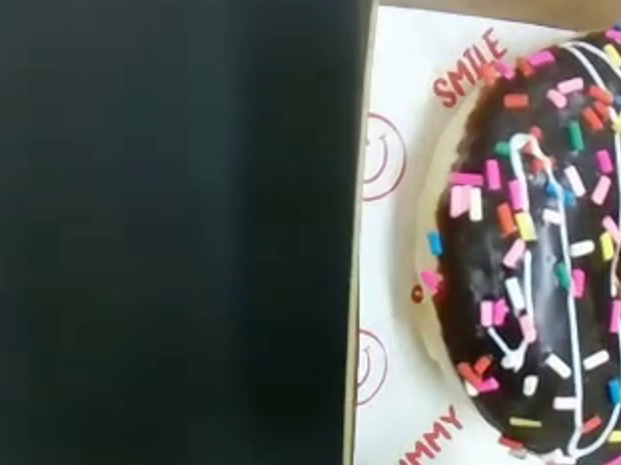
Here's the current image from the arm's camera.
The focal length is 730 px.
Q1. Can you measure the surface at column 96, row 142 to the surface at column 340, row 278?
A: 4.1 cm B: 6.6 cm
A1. B: 6.6 cm

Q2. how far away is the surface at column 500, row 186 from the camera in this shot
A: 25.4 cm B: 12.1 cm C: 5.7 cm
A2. B: 12.1 cm

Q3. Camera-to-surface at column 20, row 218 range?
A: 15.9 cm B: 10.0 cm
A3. A: 15.9 cm

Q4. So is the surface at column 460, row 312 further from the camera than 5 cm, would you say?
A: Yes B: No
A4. A: Yes

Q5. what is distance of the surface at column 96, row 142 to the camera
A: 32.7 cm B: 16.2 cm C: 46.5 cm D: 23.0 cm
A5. B: 16.2 cm

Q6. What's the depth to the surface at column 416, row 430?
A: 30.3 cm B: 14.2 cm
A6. B: 14.2 cm

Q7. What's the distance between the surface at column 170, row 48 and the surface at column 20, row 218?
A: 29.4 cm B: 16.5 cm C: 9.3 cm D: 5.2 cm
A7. D: 5.2 cm

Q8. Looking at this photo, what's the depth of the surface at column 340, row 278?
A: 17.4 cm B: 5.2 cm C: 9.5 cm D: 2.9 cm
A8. A: 17.4 cm

